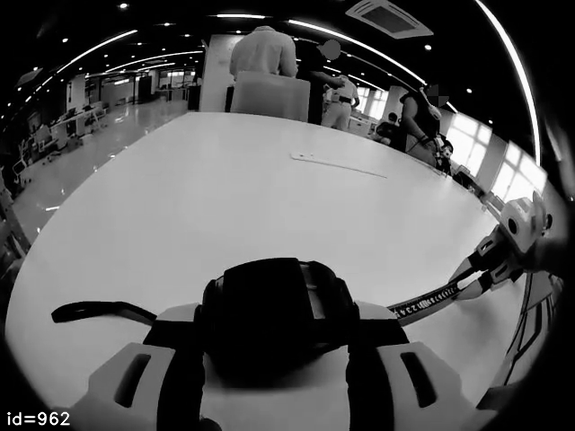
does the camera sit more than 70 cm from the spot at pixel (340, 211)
no

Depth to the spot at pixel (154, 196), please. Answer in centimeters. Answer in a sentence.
Seen from the camera, the spot at pixel (154, 196) lies at a depth of 23 cm.

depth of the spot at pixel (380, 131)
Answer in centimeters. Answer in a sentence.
Along the camera's viewing axis, the spot at pixel (380, 131) is 282 cm out.

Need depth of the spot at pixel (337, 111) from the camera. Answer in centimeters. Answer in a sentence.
Relative to the camera, the spot at pixel (337, 111) sits at a depth of 226 cm.

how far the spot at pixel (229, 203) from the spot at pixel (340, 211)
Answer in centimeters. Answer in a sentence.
The actual distance between the spot at pixel (229, 203) and the spot at pixel (340, 211) is close to 17 cm.

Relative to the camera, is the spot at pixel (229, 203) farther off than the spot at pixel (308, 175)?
no

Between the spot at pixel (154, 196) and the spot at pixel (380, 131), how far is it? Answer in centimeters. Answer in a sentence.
A string stretched from the spot at pixel (380, 131) to the spot at pixel (154, 196) would measure 356 cm.

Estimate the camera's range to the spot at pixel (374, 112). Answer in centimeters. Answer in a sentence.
The spot at pixel (374, 112) appears at a camera distance of 505 cm.

